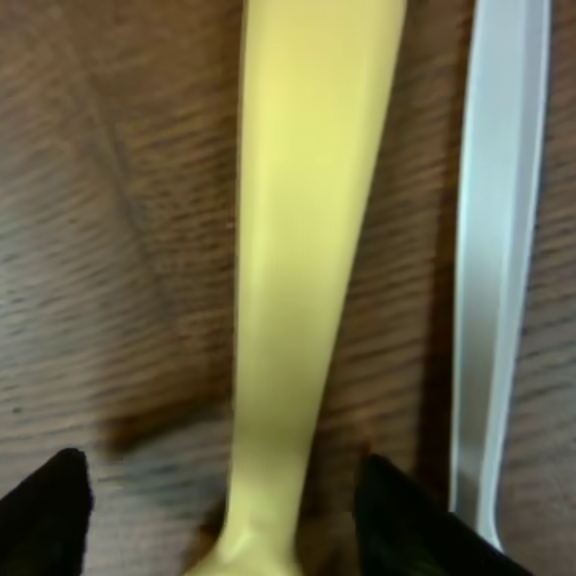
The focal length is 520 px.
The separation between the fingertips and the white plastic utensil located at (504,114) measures 8 cm.
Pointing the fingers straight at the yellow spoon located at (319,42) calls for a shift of 1 cm right and 7 cm up.
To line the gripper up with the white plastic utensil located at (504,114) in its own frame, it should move 5 cm right and 6 cm up.
